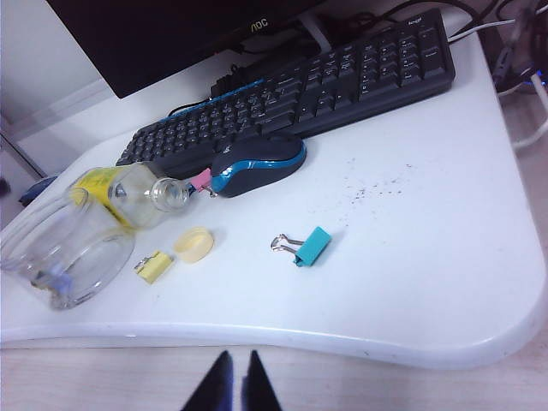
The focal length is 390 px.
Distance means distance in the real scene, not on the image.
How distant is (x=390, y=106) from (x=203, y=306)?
0.233 metres

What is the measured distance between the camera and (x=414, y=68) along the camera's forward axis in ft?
1.137

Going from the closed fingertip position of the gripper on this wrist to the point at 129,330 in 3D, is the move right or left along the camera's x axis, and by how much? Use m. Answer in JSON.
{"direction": "left", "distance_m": 0.105}

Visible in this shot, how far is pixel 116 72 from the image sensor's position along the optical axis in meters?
0.574

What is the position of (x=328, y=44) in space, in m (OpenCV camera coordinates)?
(0.066, -0.214, 0.523)

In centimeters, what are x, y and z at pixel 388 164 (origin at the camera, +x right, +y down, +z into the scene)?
(8.2, -3.0, 29.4)

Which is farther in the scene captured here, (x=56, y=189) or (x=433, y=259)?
(x=56, y=189)

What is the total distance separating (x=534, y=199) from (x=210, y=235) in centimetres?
24.6

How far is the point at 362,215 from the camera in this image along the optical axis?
0.264m

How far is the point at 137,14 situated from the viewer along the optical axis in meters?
0.502

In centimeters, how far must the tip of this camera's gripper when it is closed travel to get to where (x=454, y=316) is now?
12.6

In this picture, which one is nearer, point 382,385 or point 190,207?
point 382,385

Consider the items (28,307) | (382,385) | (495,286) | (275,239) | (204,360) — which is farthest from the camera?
(28,307)

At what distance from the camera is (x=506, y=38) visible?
38.4 cm

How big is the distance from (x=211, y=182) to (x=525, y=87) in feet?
1.023

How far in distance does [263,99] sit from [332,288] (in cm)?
28.6

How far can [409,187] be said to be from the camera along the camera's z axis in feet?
0.867

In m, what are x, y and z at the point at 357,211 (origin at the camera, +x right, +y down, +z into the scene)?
(0.054, 0.005, 0.270)

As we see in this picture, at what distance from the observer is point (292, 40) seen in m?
0.560

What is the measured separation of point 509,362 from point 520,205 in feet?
0.277

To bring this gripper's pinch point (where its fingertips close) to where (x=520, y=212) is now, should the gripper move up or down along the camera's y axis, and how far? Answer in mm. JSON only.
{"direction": "up", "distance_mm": 33}

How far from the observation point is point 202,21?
1.593ft

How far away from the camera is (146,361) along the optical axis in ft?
1.118

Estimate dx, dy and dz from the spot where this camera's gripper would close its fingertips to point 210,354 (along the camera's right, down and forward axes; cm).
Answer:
(-4.6, 8.3, 21.5)

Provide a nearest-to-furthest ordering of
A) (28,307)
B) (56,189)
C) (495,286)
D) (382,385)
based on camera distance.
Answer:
(495,286), (382,385), (28,307), (56,189)

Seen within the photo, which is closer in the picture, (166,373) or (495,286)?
(495,286)

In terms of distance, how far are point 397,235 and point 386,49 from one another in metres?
0.240
